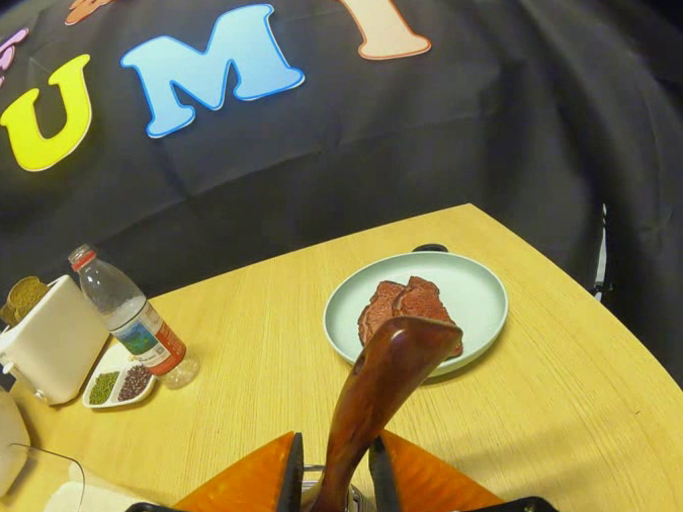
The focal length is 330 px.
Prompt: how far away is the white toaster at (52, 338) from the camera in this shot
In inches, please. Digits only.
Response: 14.5

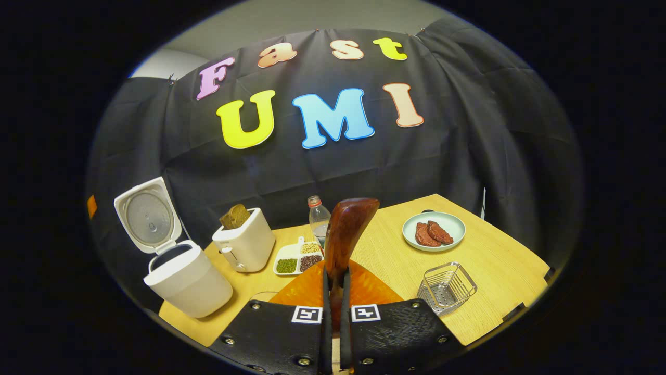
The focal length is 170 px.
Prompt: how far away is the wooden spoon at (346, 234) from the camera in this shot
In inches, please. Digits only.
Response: 3.8

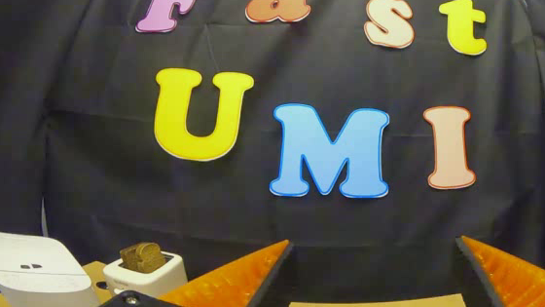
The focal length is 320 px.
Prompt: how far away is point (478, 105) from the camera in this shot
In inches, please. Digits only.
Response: 35.8

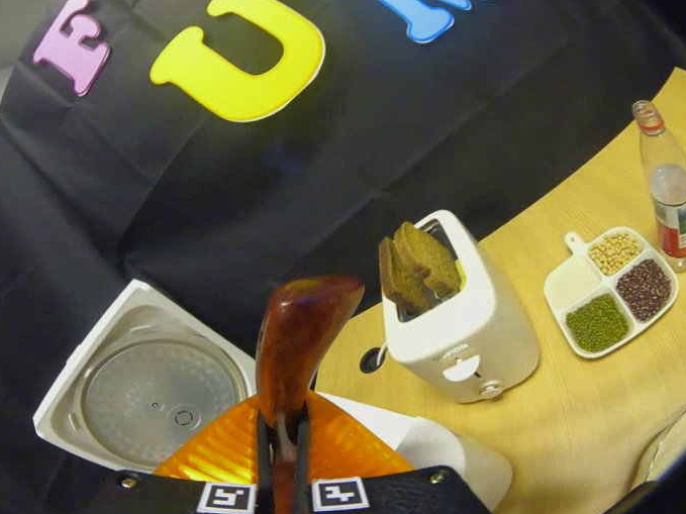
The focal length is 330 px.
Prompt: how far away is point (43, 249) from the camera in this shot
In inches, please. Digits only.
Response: 28.4

